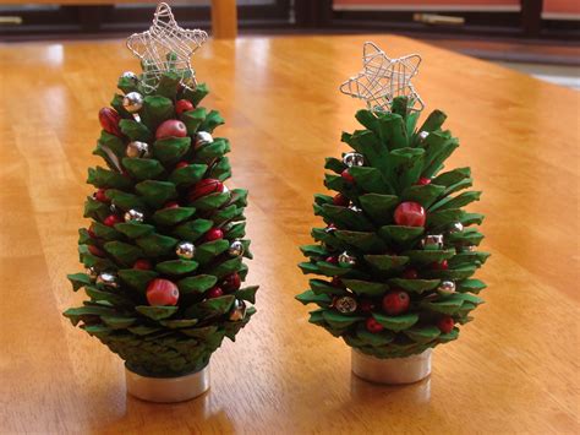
Tell me if the pine cone christmas tree at pixel [163, 229] would slide into a 0.2m opening without touching the sides.
yes

How long is the red bead at pixel [204, 189] from one end to the other?
Around 0.016m, longest side.

What length does the metal base at pixel [168, 386] have?
0.038m end to end.

Tell me how long the pine cone christmas tree at pixel [163, 229] is, end to end.
Around 0.146m, longest side.

